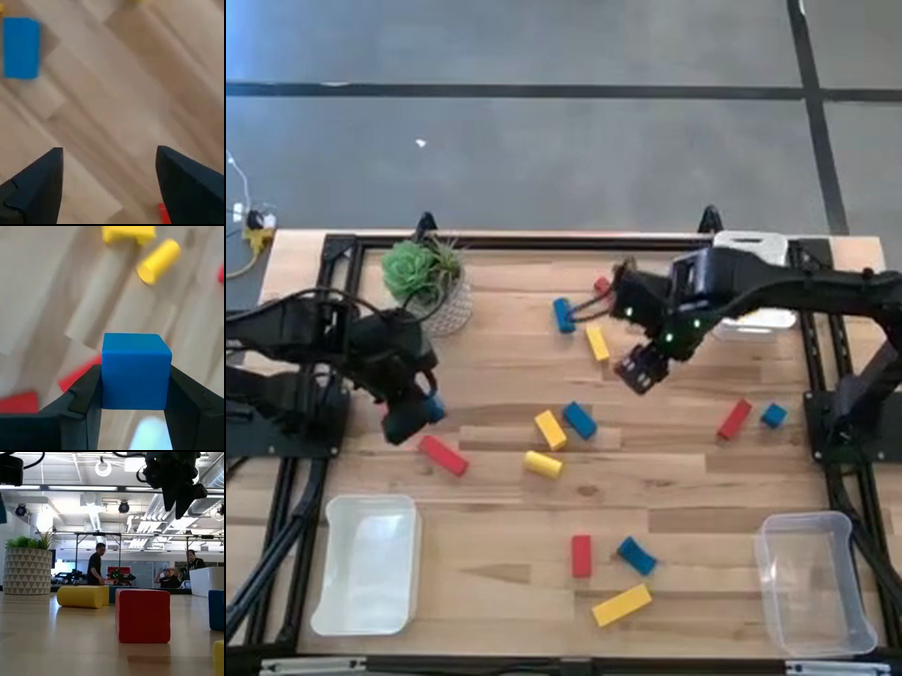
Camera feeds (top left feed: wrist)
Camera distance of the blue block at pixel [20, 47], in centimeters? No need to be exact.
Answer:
About 25 centimeters
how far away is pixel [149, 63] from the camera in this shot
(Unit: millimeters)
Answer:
About 280 millimeters
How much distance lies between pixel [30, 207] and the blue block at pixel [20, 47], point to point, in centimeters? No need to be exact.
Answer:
About 22 centimeters
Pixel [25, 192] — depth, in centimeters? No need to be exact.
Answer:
About 6 centimeters
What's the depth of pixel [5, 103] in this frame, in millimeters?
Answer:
About 293 millimeters
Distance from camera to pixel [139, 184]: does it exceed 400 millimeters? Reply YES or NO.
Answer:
NO
